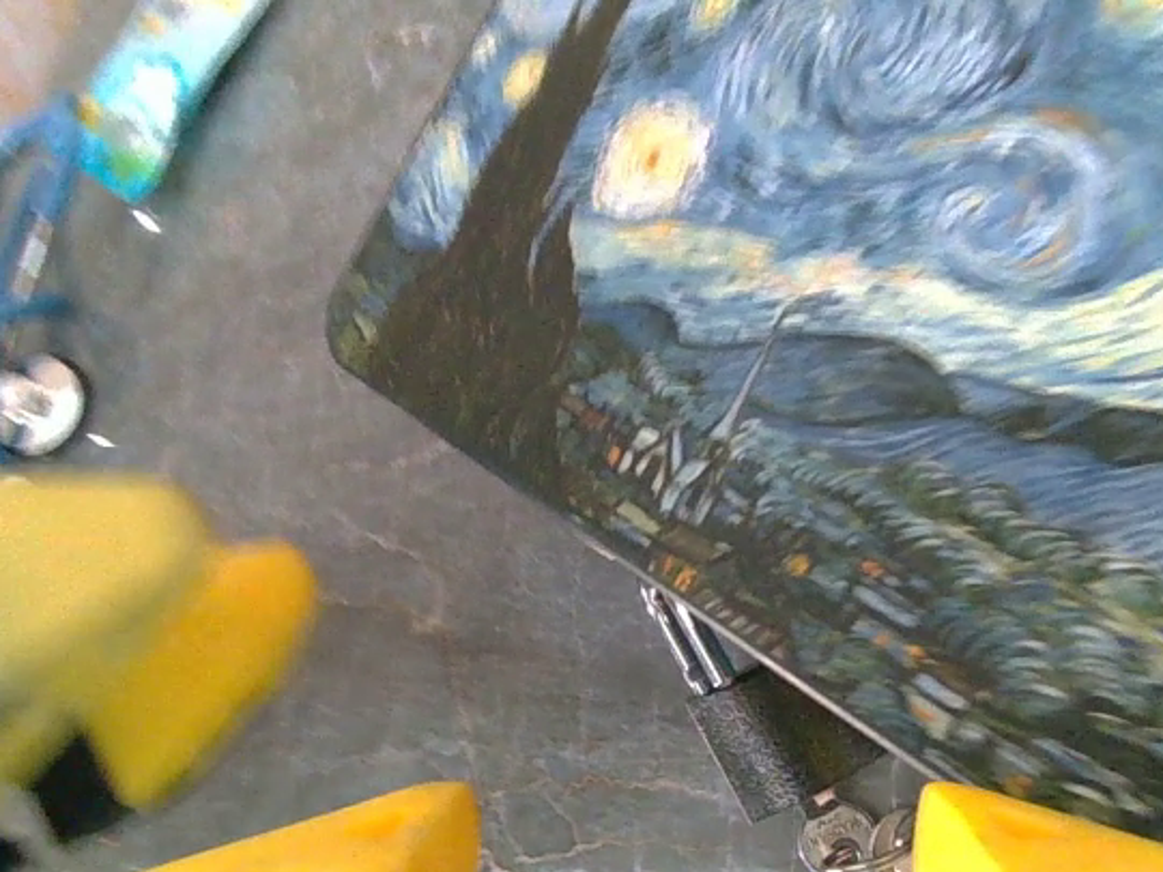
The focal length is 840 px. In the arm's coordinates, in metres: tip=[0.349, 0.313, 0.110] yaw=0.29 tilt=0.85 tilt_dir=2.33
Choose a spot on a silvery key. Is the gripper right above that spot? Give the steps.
Silvery key: at (843, 834)
Going straight down, the gripper lands at: (903, 792)
Offset right in the picture ≈ -0.013 m
Offset up in the picture ≈ -0.009 m
Picture right, in the arm's axes = (cos(yaw), sin(yaw)) = (cos(0.29), sin(0.29)) = (0.958, 0.286)
Picture up, in the arm's axes = (-sin(yaw), cos(yaw)) = (-0.286, 0.958)
Move = offset right * picture right + offset up * picture up = -0.013 * (0.958, 0.286) + (-0.009) * (-0.286, 0.958) = (-0.010, -0.012) m
Target = tip + move = (0.349, 0.313) + (-0.010, -0.012) = (0.339, 0.301) m
Distance to move = sqrt((-0.010)^2 + (-0.012)^2) = 0.016 m
Lined up (within 0.02 m)? 0.016 < 0.02, so yes
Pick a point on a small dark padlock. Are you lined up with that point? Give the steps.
Small dark padlock: at (753, 744)
Going straight down, the gripper lands at: (903, 792)
Offset right in the picture ≈ -0.028 m
Offset up in the picture ≈ 0.010 m
Picture right, in the arm's axes = (cos(yaw), sin(yaw)) = (cos(0.29), sin(0.29)) = (0.958, 0.286)
Picture up, in the arm's axes = (-sin(yaw), cos(yaw)) = (-0.286, 0.958)
Move = offset right * picture right + offset up * picture up = -0.028 * (0.958, 0.286) + 0.010 * (-0.286, 0.958) = (-0.030, 0.002) m
Target = tip + move = (0.349, 0.313) + (-0.030, 0.002) = (0.319, 0.315) m
Distance to move = sqrt((-0.030)^2 + 0.002^2) = 0.030 m
Lined up (within 0.02 m)? 0.030 >= 0.02, so no
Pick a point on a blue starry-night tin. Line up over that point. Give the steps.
Blue starry-night tin: at (946, 323)
Going straight down, the gripper lands at: (903, 792)
Offset right in the picture ≈ 0.028 m
Offset up in the picture ≈ 0.063 m
Picture right, in the arm's axes = (cos(yaw), sin(yaw)) = (cos(0.29), sin(0.29)) = (0.958, 0.286)
Picture up, in the arm's axes = (-sin(yaw), cos(yaw)) = (-0.286, 0.958)
Move = offset right * picture right + offset up * picture up = 0.028 * (0.958, 0.286) + 0.063 * (-0.286, 0.958) = (0.009, 0.068) m
Target = tip + move = (0.349, 0.313) + (0.009, 0.068) = (0.358, 0.381) m
Distance to move = sqrt(0.009^2 + 0.068^2) = 0.069 m
Lined up already (within 0.02 m)? 0.069 >= 0.02, so no
